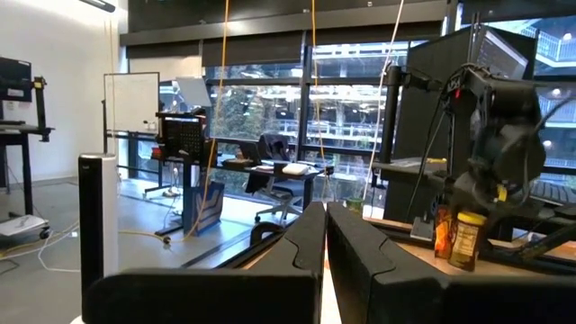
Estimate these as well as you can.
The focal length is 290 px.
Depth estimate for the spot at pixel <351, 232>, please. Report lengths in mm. From where the picture was taken, the spot at pixel <351, 232> is about 78 mm away.
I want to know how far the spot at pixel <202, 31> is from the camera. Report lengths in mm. The camera is separated from the spot at pixel <202, 31> by 4078 mm.
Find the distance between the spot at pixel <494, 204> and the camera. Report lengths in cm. In camera coordinates, the spot at pixel <494, 204> has a depth of 48.1 cm.
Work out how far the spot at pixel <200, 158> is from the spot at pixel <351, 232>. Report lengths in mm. As the crow flies, the spot at pixel <200, 158> to the spot at pixel <351, 232> is 2481 mm.
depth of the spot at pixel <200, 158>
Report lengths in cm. The distance from the camera to the spot at pixel <200, 158> is 243.4 cm.
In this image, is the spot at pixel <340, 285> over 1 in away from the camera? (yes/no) Yes
